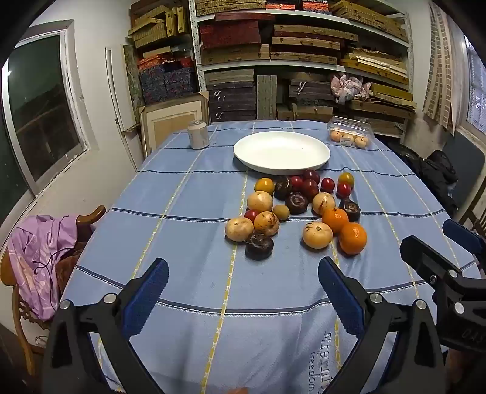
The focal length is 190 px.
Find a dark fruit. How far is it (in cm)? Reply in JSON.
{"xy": [258, 245], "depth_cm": 26.0}
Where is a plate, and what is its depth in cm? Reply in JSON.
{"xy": [269, 152], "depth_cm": 52.3}
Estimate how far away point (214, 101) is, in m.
1.365
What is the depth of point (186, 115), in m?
1.332
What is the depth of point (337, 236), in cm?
28.4
